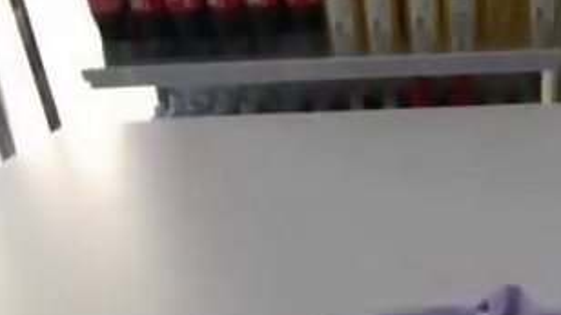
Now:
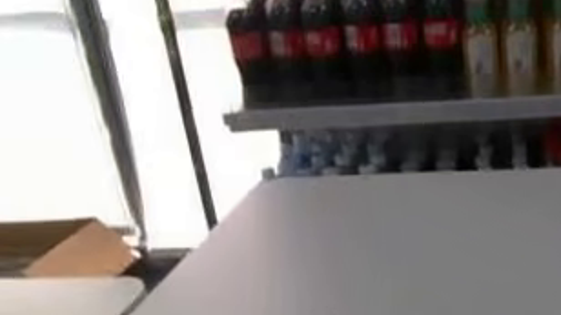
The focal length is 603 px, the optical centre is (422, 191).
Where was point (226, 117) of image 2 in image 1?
[86, 73]
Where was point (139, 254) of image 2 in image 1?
hidden
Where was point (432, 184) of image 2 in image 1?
[234, 126]
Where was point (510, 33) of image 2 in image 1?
out of view
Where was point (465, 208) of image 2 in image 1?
[254, 146]
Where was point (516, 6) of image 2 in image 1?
out of view
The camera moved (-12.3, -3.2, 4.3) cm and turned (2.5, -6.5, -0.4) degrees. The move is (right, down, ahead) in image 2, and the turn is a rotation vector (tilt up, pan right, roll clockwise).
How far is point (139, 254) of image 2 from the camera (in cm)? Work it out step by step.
Same point in image 1: hidden, so can't triangulate
Depth by eye: about 207.9 cm
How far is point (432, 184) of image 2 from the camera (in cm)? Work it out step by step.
Same point in image 1: (234, 126)
Lens distortion: small
With the camera's turn undone = (234, 126) rotated by (-2.5, 6.5, 0.4) degrees = (308, 153)
Parallax in x = 308 - 432 = -124 px
Pixels from centre = 308 - 422 = -114 px
Depth = (focal length * move right - pixels from centre * move ahead) / parallax = (603 * (-12.3) - (-114) * 4.3) / (-124) = (-7416.9 - (-490.2)) / (-124) = -6926.7 / (-124) = 55.9 cm
